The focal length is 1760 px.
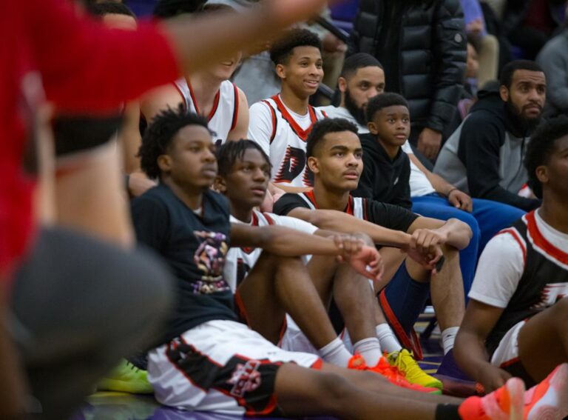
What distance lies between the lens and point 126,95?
293 centimetres

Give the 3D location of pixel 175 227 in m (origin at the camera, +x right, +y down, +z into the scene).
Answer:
(-0.39, 0.06, 6.38)

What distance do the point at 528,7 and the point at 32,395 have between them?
14.5 m

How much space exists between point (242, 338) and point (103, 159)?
323 centimetres

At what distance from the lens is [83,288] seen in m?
2.62

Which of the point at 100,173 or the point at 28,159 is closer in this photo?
the point at 28,159

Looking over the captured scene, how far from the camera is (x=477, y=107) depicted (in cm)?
1159

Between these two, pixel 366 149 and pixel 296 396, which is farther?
pixel 366 149

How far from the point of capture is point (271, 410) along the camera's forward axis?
635cm

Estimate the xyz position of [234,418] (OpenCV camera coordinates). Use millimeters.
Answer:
(-178, 755, 6367)

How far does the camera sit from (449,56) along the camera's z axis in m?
11.8

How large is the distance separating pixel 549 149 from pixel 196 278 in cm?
177

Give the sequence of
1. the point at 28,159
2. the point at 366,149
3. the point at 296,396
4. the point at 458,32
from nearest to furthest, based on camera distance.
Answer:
1. the point at 28,159
2. the point at 296,396
3. the point at 366,149
4. the point at 458,32

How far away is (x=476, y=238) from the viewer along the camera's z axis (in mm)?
9569

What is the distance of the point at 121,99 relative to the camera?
9.59ft

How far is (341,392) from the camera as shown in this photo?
6068 mm

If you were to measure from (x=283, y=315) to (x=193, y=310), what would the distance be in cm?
107

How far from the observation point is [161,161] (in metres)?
6.77

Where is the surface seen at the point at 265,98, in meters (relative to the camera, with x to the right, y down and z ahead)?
(-0.12, -0.68, 10.76)

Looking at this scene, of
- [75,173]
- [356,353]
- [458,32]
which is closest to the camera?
[75,173]

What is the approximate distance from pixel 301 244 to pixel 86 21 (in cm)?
411

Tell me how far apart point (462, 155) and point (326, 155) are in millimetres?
2758
